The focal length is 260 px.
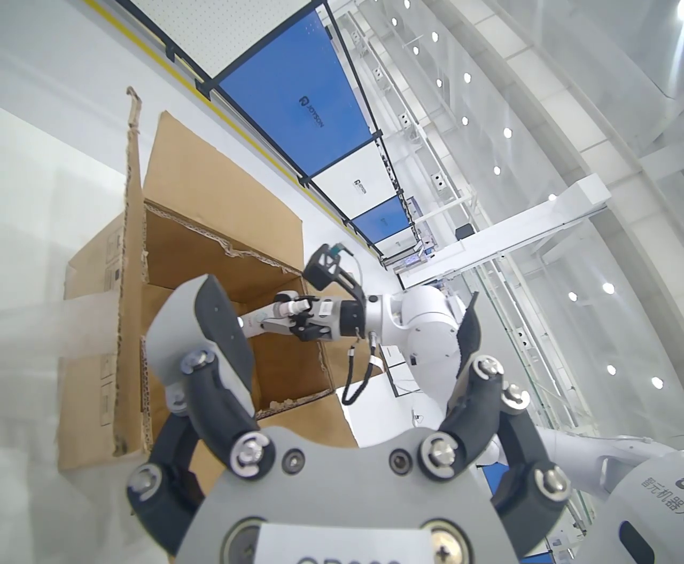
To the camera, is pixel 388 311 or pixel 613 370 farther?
pixel 613 370

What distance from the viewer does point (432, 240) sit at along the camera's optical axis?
6411 mm

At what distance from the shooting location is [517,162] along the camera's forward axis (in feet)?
16.186

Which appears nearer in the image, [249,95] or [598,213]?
[249,95]

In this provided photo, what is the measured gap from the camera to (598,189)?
3.774 meters

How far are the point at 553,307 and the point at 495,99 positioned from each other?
4.526m

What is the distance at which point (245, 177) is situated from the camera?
0.403 meters

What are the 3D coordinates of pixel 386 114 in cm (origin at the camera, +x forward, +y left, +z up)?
(589.9, -91.8, 395.8)

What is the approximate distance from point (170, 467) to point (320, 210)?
3.644 m

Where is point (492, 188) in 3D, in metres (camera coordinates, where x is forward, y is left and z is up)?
(5.718, -3.310, 2.137)

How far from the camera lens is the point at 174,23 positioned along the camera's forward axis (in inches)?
59.42

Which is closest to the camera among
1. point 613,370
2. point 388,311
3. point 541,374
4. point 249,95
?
point 388,311

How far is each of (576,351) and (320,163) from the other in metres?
6.345

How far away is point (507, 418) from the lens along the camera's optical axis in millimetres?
77

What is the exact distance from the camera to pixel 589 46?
308.1cm

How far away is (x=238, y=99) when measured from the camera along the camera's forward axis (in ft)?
6.890

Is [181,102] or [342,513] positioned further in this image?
[181,102]

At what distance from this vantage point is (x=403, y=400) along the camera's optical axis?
3.302 m

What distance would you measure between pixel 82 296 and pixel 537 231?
18.701 feet

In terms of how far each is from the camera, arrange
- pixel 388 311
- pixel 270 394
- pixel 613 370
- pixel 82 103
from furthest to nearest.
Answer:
pixel 613 370, pixel 82 103, pixel 270 394, pixel 388 311

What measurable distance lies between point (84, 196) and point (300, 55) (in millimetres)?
2320

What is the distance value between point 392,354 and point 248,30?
3.364m

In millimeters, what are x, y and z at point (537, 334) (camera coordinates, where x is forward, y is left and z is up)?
(5590, -4273, -1175)
